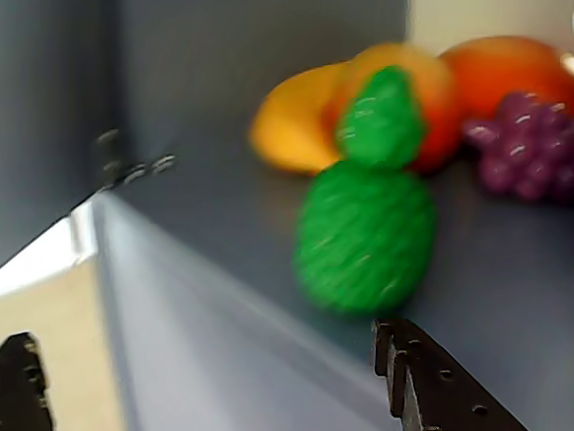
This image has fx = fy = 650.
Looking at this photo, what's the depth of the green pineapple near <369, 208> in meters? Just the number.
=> 0.182
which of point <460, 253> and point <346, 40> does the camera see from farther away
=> point <346, 40>
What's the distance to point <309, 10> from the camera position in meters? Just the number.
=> 0.359
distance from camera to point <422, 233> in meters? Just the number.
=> 0.186
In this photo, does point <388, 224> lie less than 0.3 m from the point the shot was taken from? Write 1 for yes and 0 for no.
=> 1
